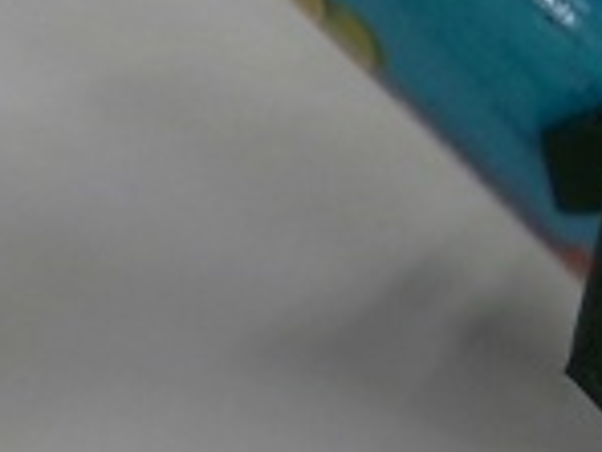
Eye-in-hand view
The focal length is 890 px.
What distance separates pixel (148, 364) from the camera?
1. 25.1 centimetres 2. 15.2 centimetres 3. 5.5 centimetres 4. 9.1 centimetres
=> 1. 25.1 centimetres
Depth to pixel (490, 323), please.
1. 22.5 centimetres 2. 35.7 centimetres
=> 2. 35.7 centimetres
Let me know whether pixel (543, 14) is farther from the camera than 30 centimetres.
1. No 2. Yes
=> 1. No
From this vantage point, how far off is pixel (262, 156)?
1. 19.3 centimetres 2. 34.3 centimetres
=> 2. 34.3 centimetres
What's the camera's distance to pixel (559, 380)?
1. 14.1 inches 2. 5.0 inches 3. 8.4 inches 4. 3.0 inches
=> 1. 14.1 inches
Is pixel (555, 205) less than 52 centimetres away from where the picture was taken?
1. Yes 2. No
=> 1. Yes
